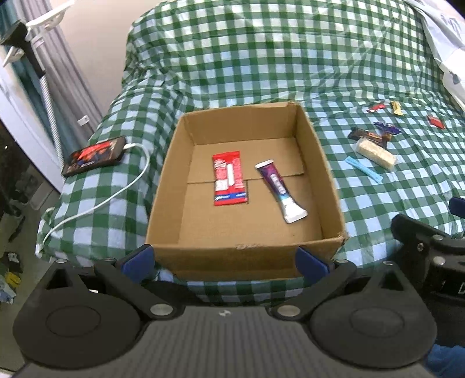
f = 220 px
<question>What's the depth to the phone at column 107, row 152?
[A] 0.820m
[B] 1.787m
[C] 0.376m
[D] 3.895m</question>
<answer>C</answer>
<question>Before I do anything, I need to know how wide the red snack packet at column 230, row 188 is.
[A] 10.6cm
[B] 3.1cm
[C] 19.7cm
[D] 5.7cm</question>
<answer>D</answer>
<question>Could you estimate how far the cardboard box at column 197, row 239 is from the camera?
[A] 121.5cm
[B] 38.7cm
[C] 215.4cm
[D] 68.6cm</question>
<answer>B</answer>
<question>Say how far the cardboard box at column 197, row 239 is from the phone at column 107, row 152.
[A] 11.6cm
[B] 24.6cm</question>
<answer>B</answer>
